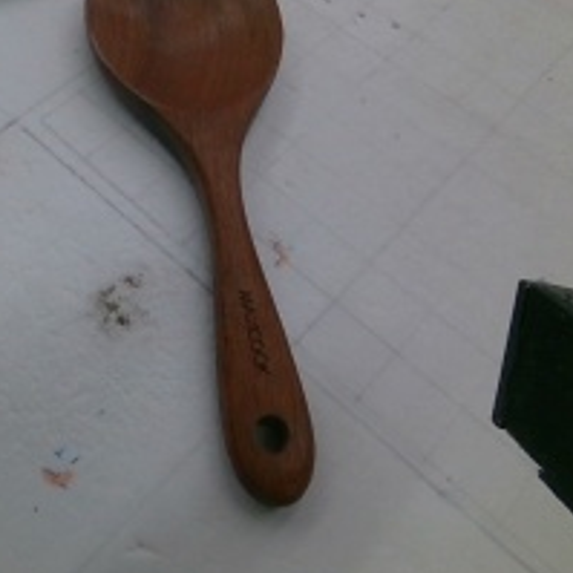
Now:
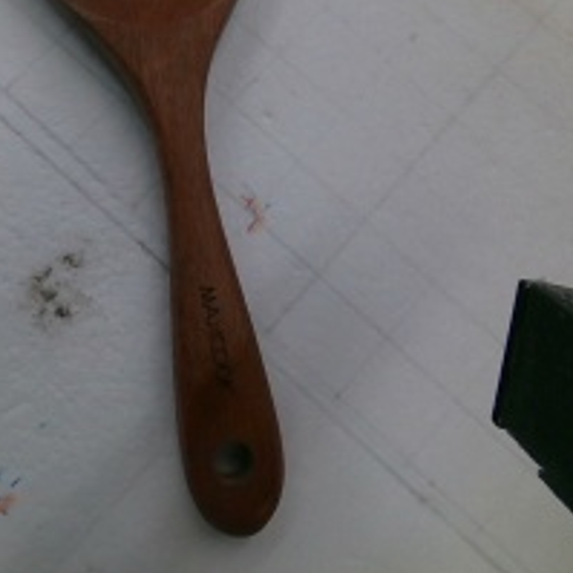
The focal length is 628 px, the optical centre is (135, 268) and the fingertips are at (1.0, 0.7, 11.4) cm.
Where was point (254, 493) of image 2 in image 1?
[291, 464]
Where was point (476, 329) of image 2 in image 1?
[473, 350]
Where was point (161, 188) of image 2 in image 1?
[205, 229]
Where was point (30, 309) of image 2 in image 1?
[96, 317]
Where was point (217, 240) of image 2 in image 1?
[251, 259]
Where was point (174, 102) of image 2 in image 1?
[217, 161]
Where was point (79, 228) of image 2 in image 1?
[138, 258]
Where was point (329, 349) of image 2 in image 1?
[348, 360]
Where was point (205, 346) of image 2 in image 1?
[245, 338]
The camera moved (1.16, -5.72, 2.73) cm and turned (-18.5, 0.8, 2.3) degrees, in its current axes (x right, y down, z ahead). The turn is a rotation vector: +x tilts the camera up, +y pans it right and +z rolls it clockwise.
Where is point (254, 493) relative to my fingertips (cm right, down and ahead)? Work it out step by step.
Match in image 1: (291, 464)
Lens distortion: small
Without the rotation = (291, 464) rotated by (18.5, -0.8, -2.3) degrees = (278, 249)
Parallax in y = 249 − 493 = -244 px
Pixels from centre = 249 − 268 = -19 px
Depth = (focal length × move down − pixels from centre × move ahead) / parallax = (628 × (-5.72) − (-19) × 2.73) / (-244) = (-3592.16 − (-51.87)) / (-244) = -3540.29 / (-244) = 14.5 cm
Right of the camera = (x − centre x) × depth / focal length = (254 − 135) × 14.5 / 628 = 2.7 cm
Down from the camera = (y − centre y) × depth / focal length = (493 − 268) × 14.5 / 628 = 5.2 cm
Offset = (right, down, depth) − fingertips = (2.7, 5.2, 14.5) − (1.0, 0.7, 11.4) = (1.7, 4.5, 3.1) cm
Between the fingers? no
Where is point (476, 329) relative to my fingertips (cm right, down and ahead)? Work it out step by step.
Match in image 1: (473, 350)
Lens distortion: small
Without the rotation = (473, 350) rotated by (18.5, -0.8, -2.3) degrees = (465, 132)
Parallax in y = 132 − 329 = -197 px
Pixels from centre = 132 − 268 = -136 px
Depth = (focal length × move down − pixels from centre × move ahead) / parallax = (628 × (-5.72) − (-136) × 2.73) / (-197) = (-3592.16 − (-371.28)) / (-197) = -3220.88 / (-197) = 16.3 cm
Right of the camera = (x − centre x) × depth / focal length = (476 − 135) × 16.3 / 628 = 8.9 cm
Down from the camera = (y − centre y) × depth / focal length = (329 − 268) × 16.3 / 628 = 1.6 cm
Offset = (right, down, depth) − fingertips = (8.9, 1.6, 16.3) − (1.0, 0.7, 11.4) = (7.9, 0.9, 4.9) cm
Between the fingers? no
